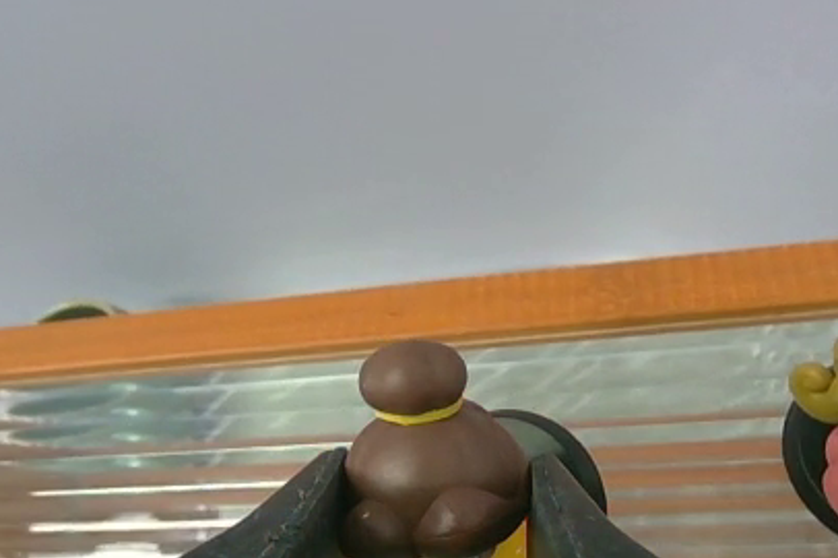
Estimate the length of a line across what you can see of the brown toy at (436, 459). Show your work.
Actual size ≈ 3.1 cm
Endpoints: (350, 452), (527, 467)
Size in the image = sqrt((527 - 350)^2 + (467 - 452)^2) = 178 px
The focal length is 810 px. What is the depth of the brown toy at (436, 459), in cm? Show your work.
Depth = focal length * actual size / size in the image = 810 * 3.1 / 178 = 14.1 cm
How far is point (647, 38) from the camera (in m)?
0.37
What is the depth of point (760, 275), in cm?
20.1
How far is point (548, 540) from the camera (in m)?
0.10
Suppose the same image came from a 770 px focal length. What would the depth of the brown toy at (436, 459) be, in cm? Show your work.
Depth = focal length * actual size / size in the image = 770 * 3.1 / 178 = 13.4 cm
